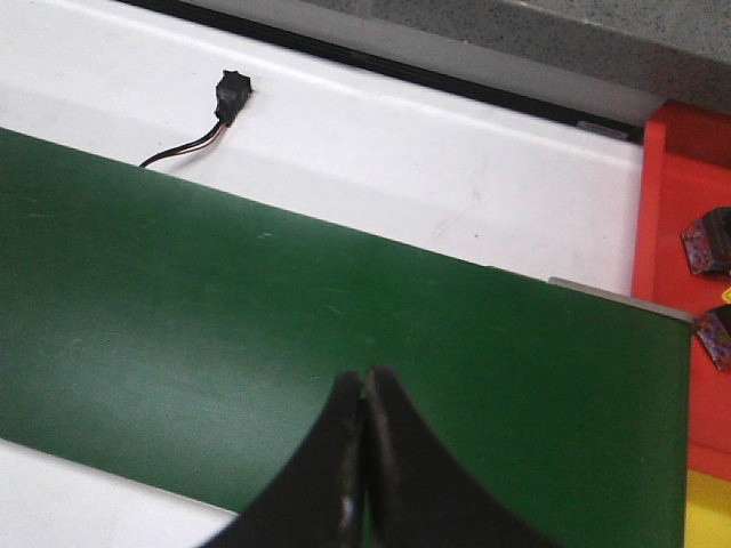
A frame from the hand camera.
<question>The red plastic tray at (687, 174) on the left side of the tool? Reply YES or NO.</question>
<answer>NO.</answer>
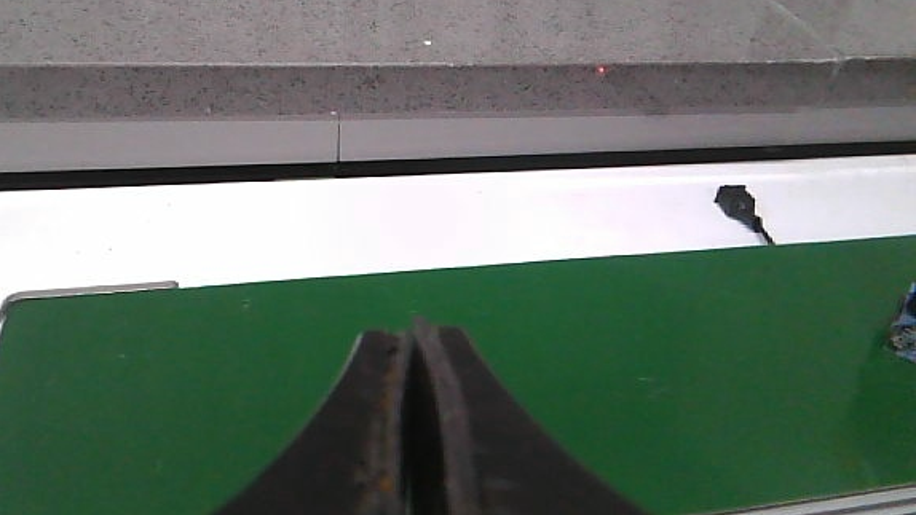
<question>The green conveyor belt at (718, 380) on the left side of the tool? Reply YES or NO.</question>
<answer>NO.</answer>
